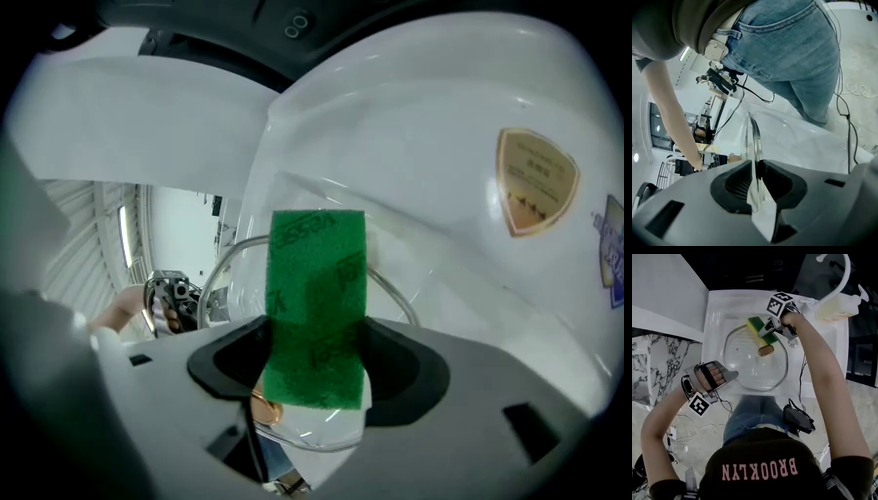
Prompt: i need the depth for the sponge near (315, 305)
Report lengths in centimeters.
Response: About 9.3 cm from the camera.

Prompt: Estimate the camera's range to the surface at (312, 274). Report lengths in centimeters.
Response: That's 9.5 cm.

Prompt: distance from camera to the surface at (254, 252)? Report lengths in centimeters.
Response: 26.3 cm or so.

